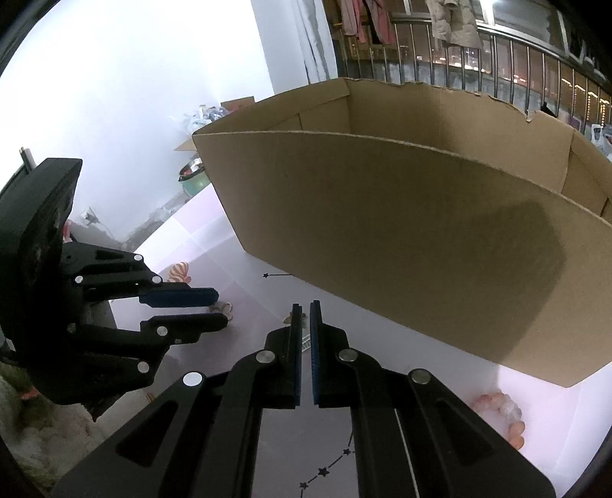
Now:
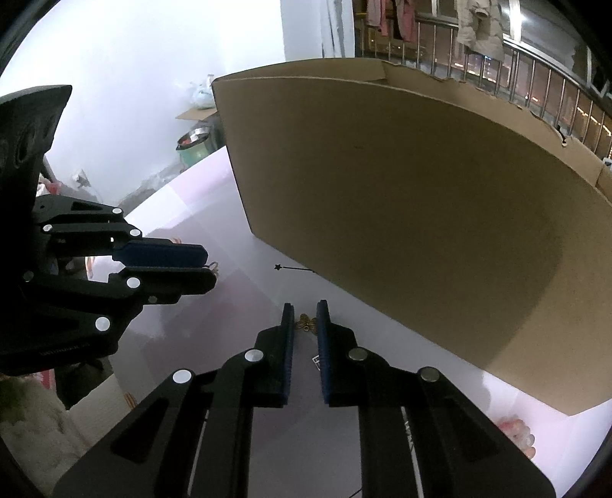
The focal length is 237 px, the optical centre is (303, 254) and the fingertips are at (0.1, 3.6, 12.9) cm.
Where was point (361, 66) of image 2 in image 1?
[327, 87]
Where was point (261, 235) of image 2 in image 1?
[251, 251]
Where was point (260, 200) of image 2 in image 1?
[247, 227]
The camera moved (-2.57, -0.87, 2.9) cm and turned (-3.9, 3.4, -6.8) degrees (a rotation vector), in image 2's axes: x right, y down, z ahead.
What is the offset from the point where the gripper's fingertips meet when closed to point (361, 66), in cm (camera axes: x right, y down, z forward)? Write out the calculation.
Same point in image 1: (327, 87)
Lens distortion: too large to triangulate
Depth ≈ 17.3 cm
Right of the camera ≈ 5.7 cm
Down from the camera ≈ -18.5 cm
From the fingertips = (right, down, depth) - fingertips = (5.7, -18.5, 17.3) - (0.1, 3.6, 12.9) = (5.6, -22.1, 4.4) cm
Is that point where the fingertips would close? no
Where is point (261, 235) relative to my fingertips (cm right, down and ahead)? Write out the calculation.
Same point in image 1: (251, 251)
Lens distortion: small
Corrected for the turn = (251, 251) rotated by (3.9, -3.4, 6.8) degrees = (238, 228)
Shift in x = 238 - 261 = -23 px
Pixels from centre = 238 - 303 = -65 px
Depth = (focal length × move right - pixels from centre × move ahead) / shift = (237 × (-2.57) - (-65) × 2.9) / (-23) = (-609.09 - (-188.5)) / (-23) = -420.59 / (-23) = 18.3 cm
Right of the camera = (x - centre x) × depth / focal length = (261 - 303) × 18.3 / 237 = -3.2 cm
Down from the camera = (y - centre y) × depth / focal length = (235 - 254) × 18.3 / 237 = -1.5 cm
From the fingertips = (right, down, depth) - fingertips = (-3.2, -1.5, 18.3) - (0.1, 3.6, 12.9) = (-3.3, -5.1, 5.4) cm
Is that point where the fingertips would close? no
